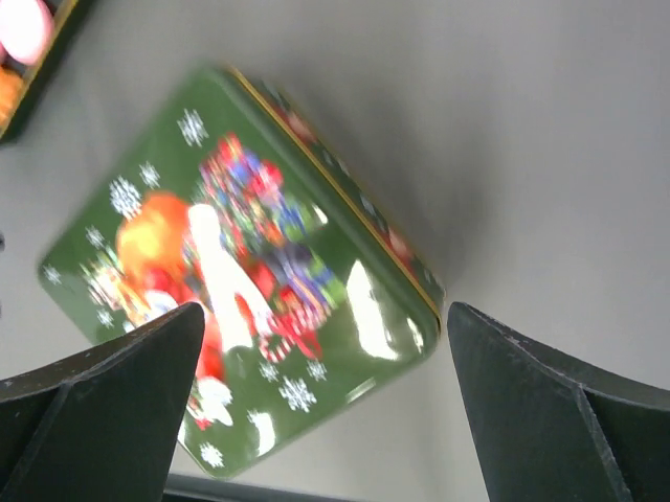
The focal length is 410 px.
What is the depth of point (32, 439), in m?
0.07
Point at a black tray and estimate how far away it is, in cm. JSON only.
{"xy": [28, 94], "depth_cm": 27.0}
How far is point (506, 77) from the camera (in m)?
0.20
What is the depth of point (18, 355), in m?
0.37
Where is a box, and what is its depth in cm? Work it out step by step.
Position in the image: (231, 213)
Endpoints: (129, 151), (350, 402)
Size in pixels = sqrt((350 - 129)^2 + (402 - 151)^2) = 334 px
True size ≈ 16.3 cm
Distance = focal length * true size / size in pixels = 410 * 16.3 / 334 = 20.0 cm
